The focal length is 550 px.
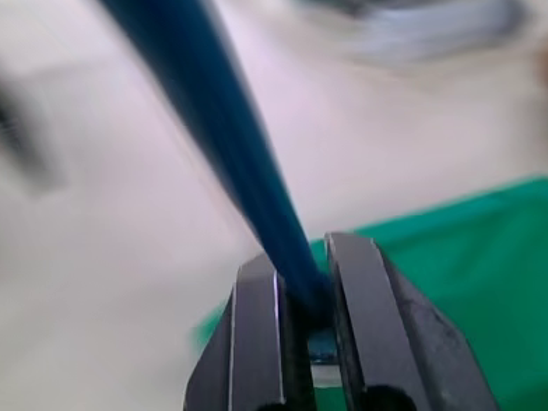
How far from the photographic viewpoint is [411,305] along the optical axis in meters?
0.072

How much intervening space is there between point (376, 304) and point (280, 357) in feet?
0.048

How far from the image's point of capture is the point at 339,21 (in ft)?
1.316

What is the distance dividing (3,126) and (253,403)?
22.6cm

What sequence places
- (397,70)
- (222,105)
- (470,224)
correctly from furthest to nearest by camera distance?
(397,70)
(470,224)
(222,105)

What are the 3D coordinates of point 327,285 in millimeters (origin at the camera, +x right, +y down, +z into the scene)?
(8, 11, 77)

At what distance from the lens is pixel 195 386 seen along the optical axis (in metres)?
0.066

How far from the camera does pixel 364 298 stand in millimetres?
72

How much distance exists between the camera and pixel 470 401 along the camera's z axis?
0.060m

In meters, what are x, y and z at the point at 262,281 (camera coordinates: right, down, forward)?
(-0.002, 0.011, 0.081)

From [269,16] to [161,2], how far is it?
1.233 feet

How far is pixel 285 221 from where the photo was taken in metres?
0.061

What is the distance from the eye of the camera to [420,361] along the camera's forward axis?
0.064 m

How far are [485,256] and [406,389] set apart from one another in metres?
0.208

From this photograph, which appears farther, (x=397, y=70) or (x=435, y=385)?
(x=397, y=70)

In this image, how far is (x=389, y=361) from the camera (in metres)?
0.064

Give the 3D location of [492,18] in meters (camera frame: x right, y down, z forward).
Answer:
(0.166, -0.142, 0.430)

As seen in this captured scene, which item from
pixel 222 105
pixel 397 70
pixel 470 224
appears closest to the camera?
pixel 222 105

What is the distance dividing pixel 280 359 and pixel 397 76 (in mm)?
355

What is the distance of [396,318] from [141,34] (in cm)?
4.6

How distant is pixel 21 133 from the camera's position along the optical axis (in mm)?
254

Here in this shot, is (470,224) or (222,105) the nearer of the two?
(222,105)
